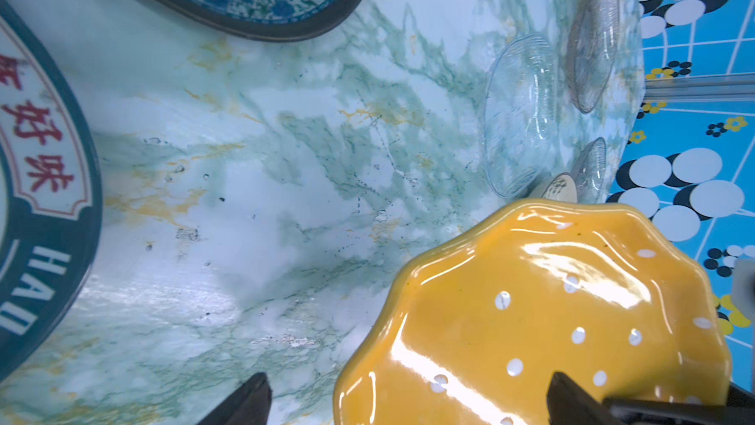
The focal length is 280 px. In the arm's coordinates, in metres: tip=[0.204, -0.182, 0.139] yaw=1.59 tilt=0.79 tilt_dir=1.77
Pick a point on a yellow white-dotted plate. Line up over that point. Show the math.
Yellow white-dotted plate: at (563, 287)
Where the gripper would land: (264, 265)
Offset right in the picture ≈ 0.086 m
Offset up in the picture ≈ 0.008 m (as if seen from straight overhead; perspective puts the point's pixel below the landing spot)
Picture right, in the arm's axes = (cos(yaw), sin(yaw)) = (cos(1.59), sin(1.59)) = (-0.019, 1.000)
Picture up, in the arm's axes = (-sin(yaw), cos(yaw)) = (-1.000, -0.019)
Move = offset right * picture right + offset up * picture up = 0.086 * (-0.019, 1.000) + 0.008 * (-1.000, -0.019) = (-0.010, 0.086) m
Goal = tip + move = (0.204, -0.182) + (-0.010, 0.086) = (0.194, -0.096) m
Length of the move = sqrt((-0.010)^2 + 0.086^2) = 0.087 m
Lined up before moving (within 0.02 m)? 0.087 >= 0.02, so no
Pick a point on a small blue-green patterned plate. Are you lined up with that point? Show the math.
Small blue-green patterned plate: at (255, 13)
Where the gripper would land: (264, 265)
Offset right in the picture ≈ 0.012 m (as if seen from straight overhead; perspective puts the point's pixel left of the landing spot)
Offset up in the picture ≈ 0.126 m
Picture right, in the arm's axes = (cos(yaw), sin(yaw)) = (cos(1.59), sin(1.59)) = (-0.019, 1.000)
Picture up, in the arm's axes = (-sin(yaw), cos(yaw)) = (-1.000, -0.019)
Move = offset right * picture right + offset up * picture up = 0.012 * (-0.019, 1.000) + 0.126 * (-1.000, -0.019) = (-0.126, 0.010) m
Goal = tip + move = (0.204, -0.182) + (-0.126, 0.010) = (0.078, -0.172) m
Length of the move = sqrt((-0.126)^2 + 0.010^2) = 0.126 m
Lined up (within 0.02 m)? 0.126 >= 0.02, so no
